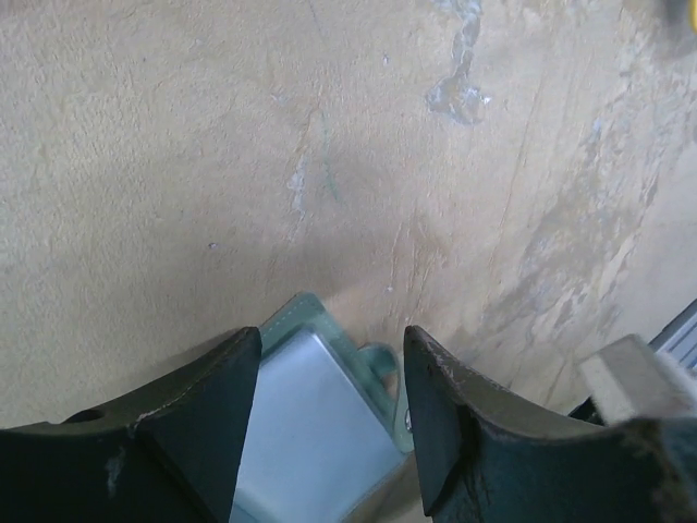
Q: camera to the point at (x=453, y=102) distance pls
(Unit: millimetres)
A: 178
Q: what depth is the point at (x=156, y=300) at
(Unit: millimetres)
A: 133
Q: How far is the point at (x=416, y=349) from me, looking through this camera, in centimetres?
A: 12.1
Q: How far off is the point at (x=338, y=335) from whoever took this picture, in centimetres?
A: 17.2
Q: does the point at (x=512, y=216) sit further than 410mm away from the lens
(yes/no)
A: no
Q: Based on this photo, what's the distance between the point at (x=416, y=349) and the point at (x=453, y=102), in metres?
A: 0.112
